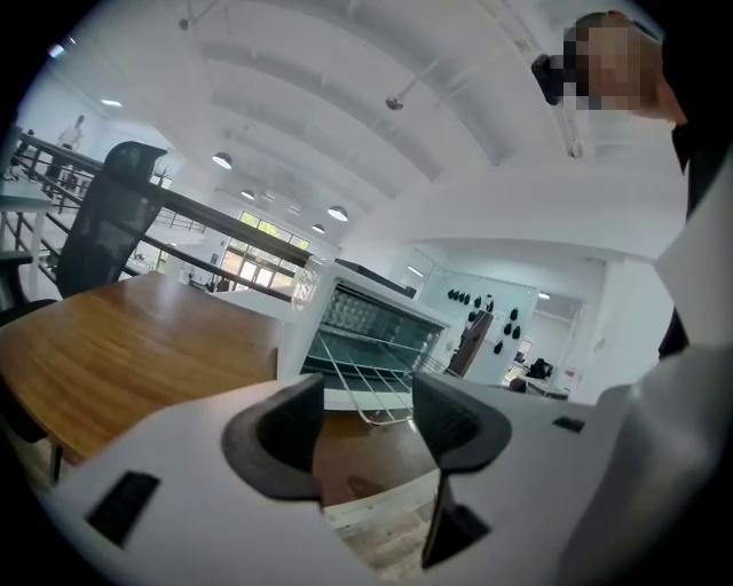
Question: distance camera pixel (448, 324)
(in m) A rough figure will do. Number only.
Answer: 0.4

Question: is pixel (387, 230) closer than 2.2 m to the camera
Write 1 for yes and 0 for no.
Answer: 0

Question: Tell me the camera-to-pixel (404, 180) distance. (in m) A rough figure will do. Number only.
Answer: 3.6

